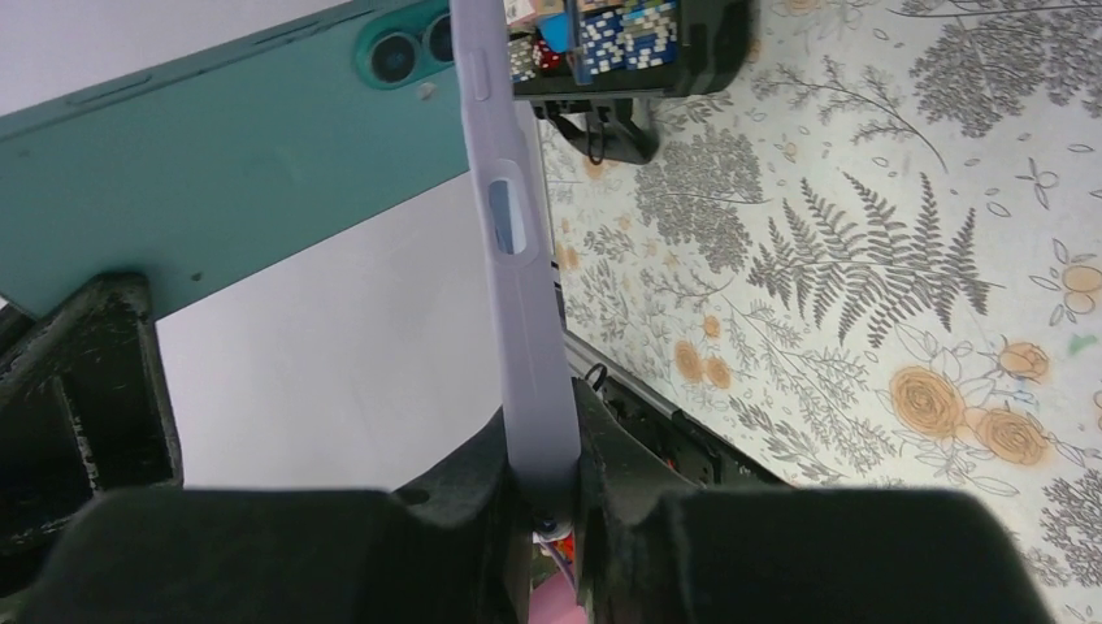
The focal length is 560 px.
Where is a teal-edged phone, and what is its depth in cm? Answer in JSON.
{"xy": [189, 169], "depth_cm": 15.1}
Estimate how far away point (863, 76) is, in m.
0.278
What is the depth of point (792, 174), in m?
0.336
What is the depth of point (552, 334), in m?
0.101
